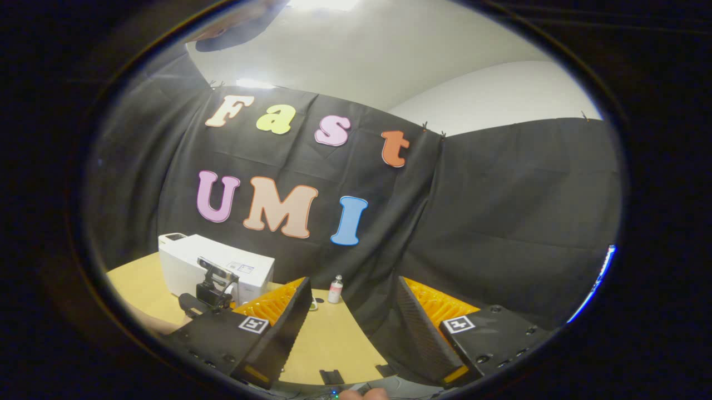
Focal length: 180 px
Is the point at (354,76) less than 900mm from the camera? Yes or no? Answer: No.
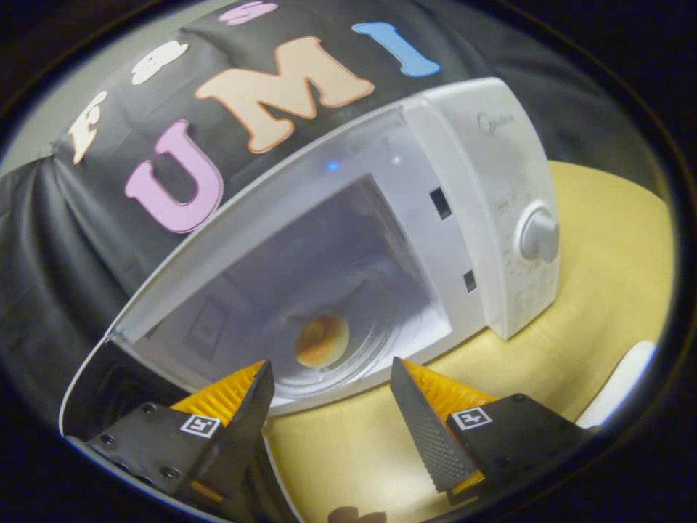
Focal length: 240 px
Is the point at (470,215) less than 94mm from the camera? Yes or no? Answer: No.
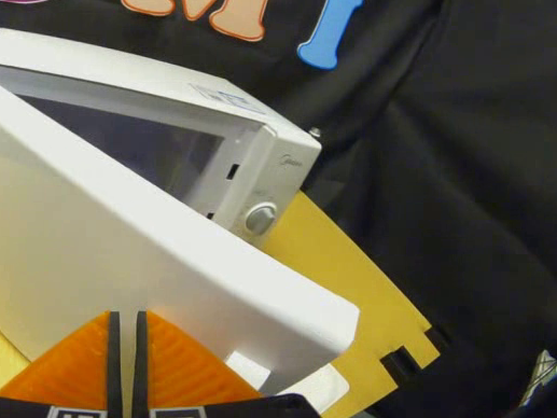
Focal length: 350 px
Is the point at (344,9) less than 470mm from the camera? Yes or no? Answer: No.
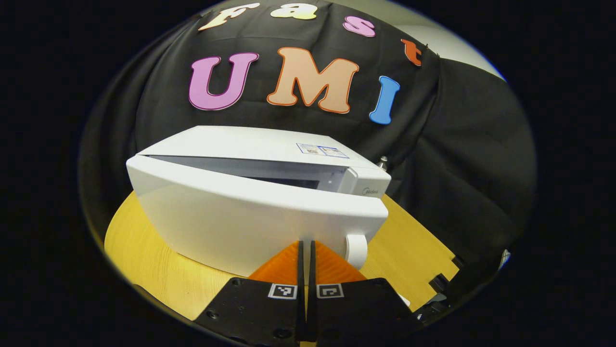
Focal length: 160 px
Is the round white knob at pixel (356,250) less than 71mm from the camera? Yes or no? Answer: No.
